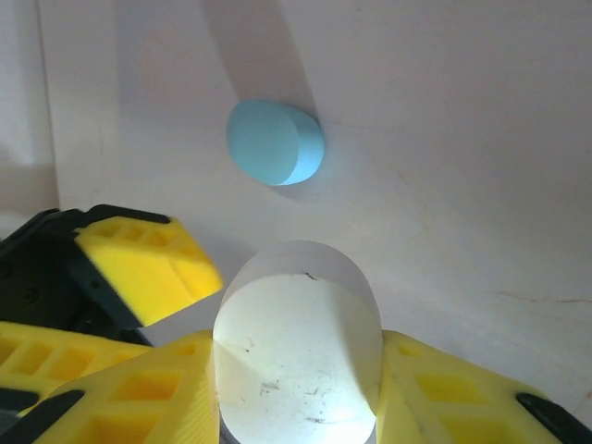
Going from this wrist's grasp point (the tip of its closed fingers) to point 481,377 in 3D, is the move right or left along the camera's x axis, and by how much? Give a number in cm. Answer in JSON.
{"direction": "right", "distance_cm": 3.4}

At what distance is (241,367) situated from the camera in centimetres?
8.1

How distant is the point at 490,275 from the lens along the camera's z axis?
0.146 m

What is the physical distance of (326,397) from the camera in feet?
0.264

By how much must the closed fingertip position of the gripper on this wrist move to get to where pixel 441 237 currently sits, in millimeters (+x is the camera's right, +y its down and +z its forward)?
(63, -27, 64)

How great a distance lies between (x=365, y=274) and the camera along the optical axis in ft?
0.620

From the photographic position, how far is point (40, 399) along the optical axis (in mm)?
101

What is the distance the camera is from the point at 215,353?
0.082 meters

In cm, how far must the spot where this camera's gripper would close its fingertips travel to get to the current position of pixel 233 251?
18.1

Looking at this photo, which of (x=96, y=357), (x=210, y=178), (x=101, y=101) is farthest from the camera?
(x=101, y=101)

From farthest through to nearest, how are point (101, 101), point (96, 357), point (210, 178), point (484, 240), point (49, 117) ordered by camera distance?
1. point (49, 117)
2. point (101, 101)
3. point (210, 178)
4. point (484, 240)
5. point (96, 357)

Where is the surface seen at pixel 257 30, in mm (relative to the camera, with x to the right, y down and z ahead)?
(-22, -113, 214)

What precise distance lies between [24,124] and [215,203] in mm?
493

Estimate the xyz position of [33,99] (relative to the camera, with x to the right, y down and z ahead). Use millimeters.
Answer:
(-410, -193, 566)

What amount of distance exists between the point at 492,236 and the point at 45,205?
2.321 ft

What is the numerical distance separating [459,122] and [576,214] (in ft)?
0.173

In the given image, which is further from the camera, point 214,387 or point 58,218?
point 58,218

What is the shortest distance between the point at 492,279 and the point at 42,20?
2.070 feet

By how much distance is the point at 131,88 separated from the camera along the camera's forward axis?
34.0 cm

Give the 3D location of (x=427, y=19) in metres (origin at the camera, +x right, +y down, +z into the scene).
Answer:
(0.054, -0.082, 0.146)

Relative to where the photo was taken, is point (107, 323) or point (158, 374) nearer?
point (158, 374)

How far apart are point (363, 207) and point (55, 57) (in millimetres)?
510

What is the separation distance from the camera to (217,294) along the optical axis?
294 mm

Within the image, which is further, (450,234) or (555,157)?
(450,234)

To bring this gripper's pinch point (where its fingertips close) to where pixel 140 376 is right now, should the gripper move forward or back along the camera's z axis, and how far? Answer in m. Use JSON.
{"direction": "back", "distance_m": 0.023}

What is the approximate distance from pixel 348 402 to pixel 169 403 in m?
0.040

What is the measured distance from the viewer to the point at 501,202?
0.456ft
